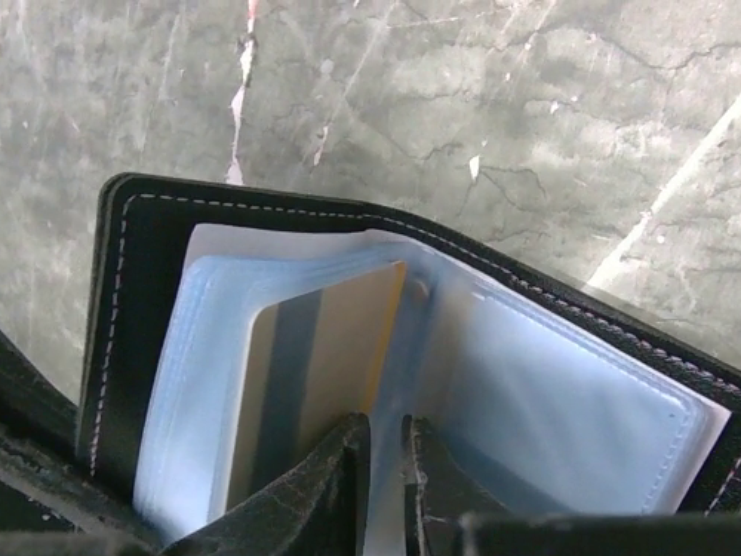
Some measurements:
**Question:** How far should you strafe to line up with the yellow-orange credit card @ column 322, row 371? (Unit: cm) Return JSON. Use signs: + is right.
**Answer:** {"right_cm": -1.2}

